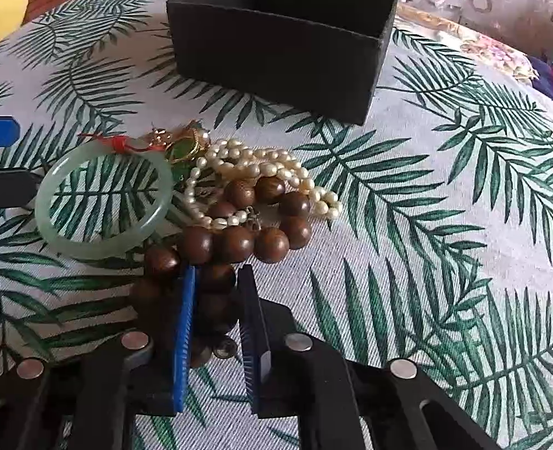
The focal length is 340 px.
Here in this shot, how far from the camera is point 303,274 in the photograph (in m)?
0.136

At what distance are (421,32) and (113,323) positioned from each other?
1197 mm

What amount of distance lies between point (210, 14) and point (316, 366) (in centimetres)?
17.5

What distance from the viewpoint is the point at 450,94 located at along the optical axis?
0.219m

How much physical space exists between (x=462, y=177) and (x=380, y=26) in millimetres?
135

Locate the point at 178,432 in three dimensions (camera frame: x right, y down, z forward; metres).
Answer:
(-0.030, 0.073, 0.099)

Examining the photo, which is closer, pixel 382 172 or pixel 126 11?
pixel 382 172

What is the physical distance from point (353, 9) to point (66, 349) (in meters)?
0.286

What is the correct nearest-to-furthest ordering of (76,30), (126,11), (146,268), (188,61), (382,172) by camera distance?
(146,268), (382,172), (188,61), (76,30), (126,11)

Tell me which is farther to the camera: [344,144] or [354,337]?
[344,144]

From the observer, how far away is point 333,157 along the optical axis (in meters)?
0.173

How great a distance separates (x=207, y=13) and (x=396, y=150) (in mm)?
129

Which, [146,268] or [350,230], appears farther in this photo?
[350,230]

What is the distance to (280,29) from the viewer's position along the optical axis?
153 millimetres

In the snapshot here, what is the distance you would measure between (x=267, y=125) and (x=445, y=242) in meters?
0.112

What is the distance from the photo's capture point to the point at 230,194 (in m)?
0.142

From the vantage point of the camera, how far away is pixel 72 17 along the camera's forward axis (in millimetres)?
278

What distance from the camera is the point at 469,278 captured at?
138 mm

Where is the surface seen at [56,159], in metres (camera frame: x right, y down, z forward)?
(-0.123, -0.036, 0.161)

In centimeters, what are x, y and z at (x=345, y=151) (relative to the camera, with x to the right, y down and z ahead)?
(3.8, -3.8, 17.6)

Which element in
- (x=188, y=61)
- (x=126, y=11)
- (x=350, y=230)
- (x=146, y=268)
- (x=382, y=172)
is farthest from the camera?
(x=126, y=11)

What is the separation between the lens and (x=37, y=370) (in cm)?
6.0

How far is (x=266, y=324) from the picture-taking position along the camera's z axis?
9.1 cm
